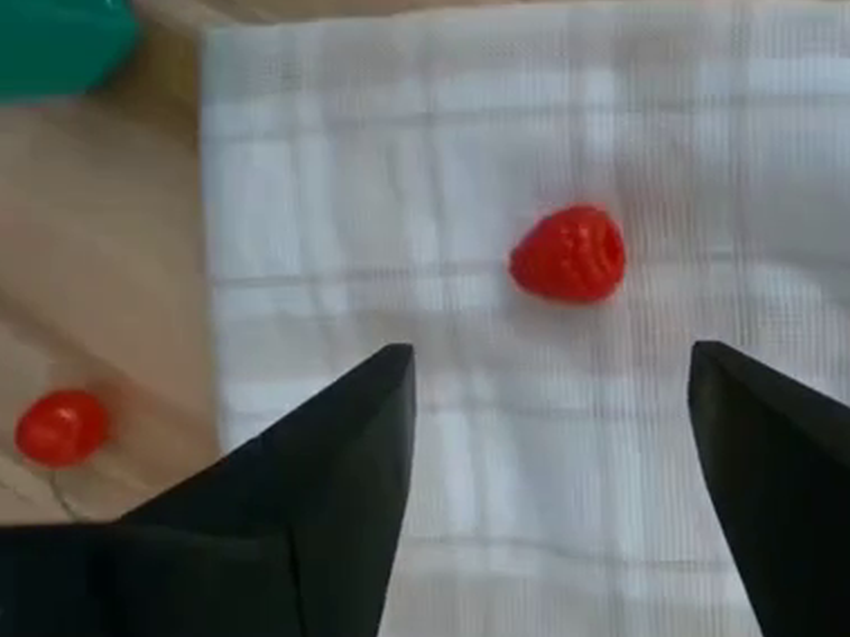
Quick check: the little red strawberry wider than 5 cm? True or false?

false

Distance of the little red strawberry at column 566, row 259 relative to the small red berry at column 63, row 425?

~17 cm

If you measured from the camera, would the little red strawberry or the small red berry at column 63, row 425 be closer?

the little red strawberry

